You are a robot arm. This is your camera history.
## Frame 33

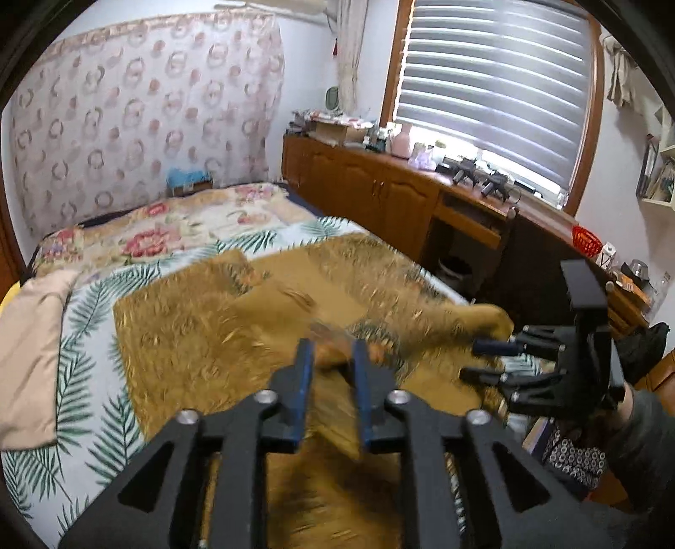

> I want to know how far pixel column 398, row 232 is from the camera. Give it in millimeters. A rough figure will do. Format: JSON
{"value_mm": 1517}
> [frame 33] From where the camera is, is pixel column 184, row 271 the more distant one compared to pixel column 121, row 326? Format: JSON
{"value": true}
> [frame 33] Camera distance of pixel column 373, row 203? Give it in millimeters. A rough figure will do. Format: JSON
{"value_mm": 1588}
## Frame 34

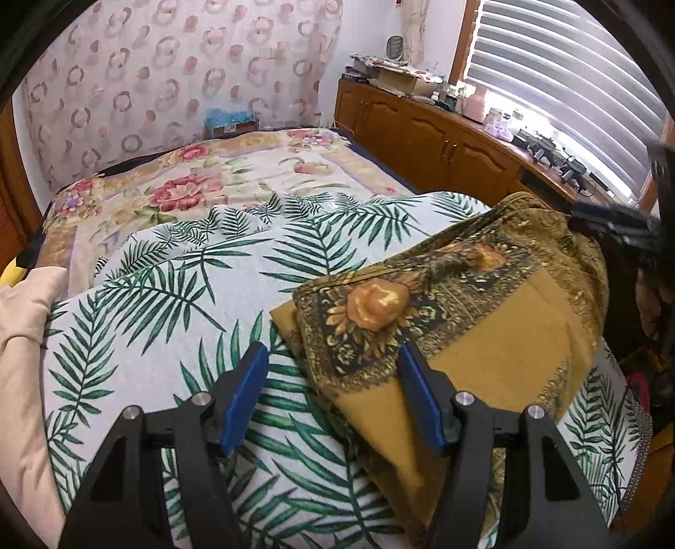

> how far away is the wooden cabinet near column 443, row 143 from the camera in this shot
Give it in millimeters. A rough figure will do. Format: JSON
{"value_mm": 1194}
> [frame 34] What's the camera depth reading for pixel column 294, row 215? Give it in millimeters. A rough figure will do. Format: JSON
{"value_mm": 647}
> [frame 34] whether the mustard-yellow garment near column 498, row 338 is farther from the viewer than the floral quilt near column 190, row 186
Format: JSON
{"value": false}
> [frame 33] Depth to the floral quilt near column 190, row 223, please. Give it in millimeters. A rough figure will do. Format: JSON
{"value_mm": 1020}
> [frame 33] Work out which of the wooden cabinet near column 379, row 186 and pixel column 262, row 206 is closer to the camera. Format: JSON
{"value": "pixel column 262, row 206"}
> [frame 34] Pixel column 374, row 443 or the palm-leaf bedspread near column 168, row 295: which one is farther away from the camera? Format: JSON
{"value": "palm-leaf bedspread near column 168, row 295"}
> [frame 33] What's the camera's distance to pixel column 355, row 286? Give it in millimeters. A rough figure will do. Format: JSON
{"value_mm": 337}
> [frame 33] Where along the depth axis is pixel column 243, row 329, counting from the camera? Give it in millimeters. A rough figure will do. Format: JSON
{"value_mm": 238}
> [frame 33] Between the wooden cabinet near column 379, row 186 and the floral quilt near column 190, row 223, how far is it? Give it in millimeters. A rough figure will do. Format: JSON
{"value_mm": 1094}
